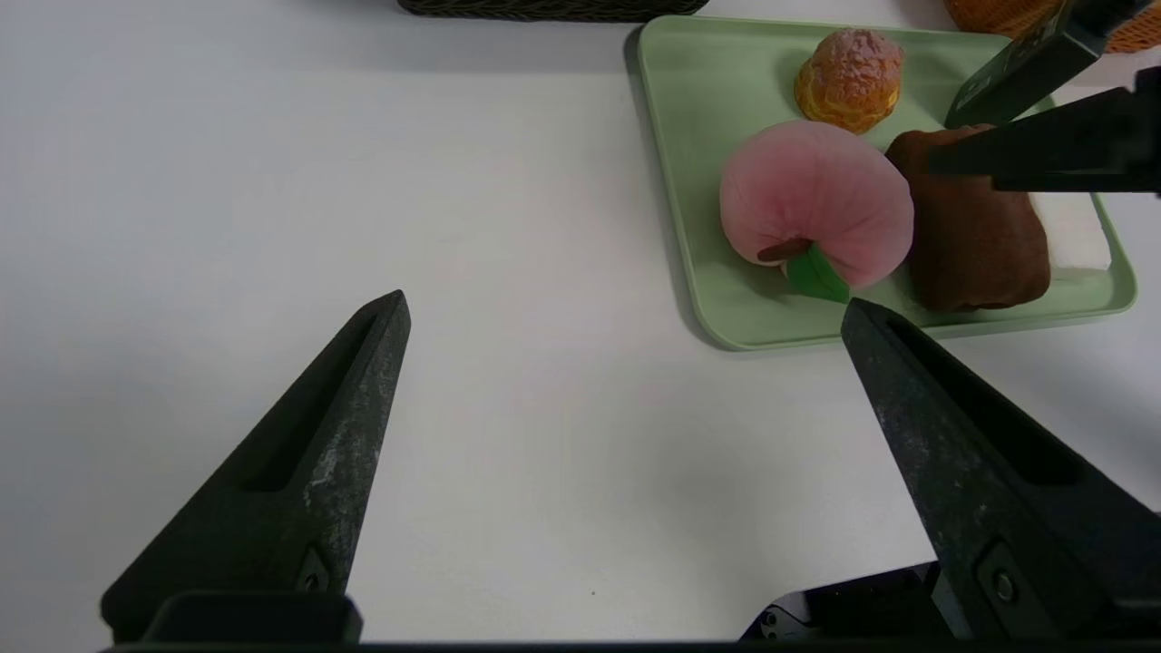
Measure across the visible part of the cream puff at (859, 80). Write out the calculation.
True span ≈ 7.2 cm
Opposite edges: (803, 63), (899, 93)
Apparent span = √((899 − 803)² + (93 − 63)²) = 101 px
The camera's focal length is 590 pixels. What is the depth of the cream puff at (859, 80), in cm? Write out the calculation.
Distance from the camera = focal length × true span ÷ apparent span = 590 × 7.2 ÷ 101 = 42.1 cm
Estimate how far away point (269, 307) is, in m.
0.33
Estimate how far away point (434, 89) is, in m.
0.39
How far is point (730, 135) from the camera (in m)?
0.43
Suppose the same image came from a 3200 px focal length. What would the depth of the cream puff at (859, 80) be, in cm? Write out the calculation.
Distance from the camera = focal length × true span ÷ apparent span = 3200 × 7.2 ÷ 101 = 228.1 cm
